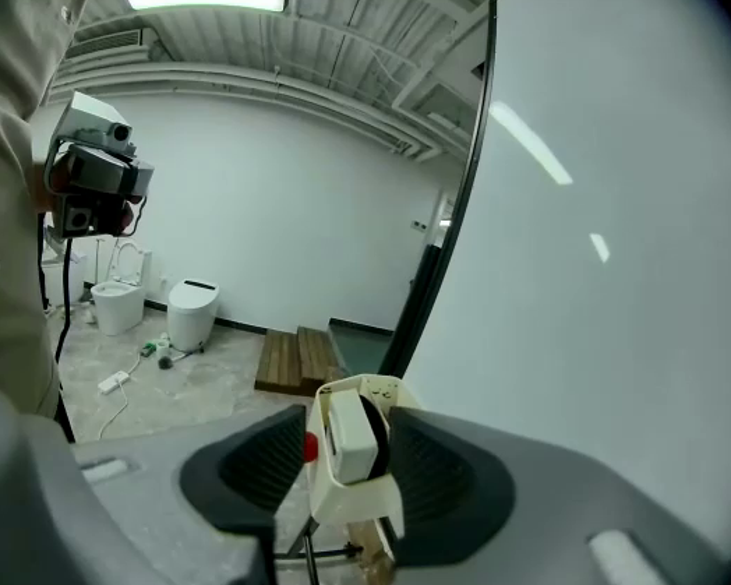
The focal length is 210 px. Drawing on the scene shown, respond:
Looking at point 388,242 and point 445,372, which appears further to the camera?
point 388,242

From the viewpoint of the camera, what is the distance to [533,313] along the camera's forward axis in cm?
12.6

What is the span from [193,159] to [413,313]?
266.8 centimetres

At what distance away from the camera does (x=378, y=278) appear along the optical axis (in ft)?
8.274

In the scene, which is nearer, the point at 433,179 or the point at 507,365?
the point at 507,365

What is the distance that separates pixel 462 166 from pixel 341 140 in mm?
1682

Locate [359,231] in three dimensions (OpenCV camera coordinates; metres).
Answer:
(-0.065, -0.689, 2.322)

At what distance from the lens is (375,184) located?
2273mm

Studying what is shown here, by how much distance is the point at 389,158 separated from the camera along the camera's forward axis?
225.8 cm

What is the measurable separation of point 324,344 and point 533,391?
210.9 cm

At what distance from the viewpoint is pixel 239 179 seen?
71.15 inches

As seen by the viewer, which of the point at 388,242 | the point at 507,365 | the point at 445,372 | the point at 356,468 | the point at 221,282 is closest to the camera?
the point at 356,468

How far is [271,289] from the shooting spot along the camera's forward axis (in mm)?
2155

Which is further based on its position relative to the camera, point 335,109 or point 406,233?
point 406,233

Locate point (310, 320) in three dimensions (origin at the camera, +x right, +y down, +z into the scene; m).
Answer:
(-0.638, 0.324, 2.373)

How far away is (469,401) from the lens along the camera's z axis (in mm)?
151

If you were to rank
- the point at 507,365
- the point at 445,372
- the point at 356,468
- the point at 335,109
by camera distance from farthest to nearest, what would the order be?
1. the point at 335,109
2. the point at 445,372
3. the point at 507,365
4. the point at 356,468

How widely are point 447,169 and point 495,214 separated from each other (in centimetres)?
296.2

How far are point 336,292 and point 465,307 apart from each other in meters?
2.247

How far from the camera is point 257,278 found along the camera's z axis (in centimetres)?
208.2

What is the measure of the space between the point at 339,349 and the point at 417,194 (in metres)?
2.023

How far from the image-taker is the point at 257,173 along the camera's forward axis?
185.6 cm

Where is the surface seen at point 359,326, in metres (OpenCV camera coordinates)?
(-0.075, 0.414, 2.579)
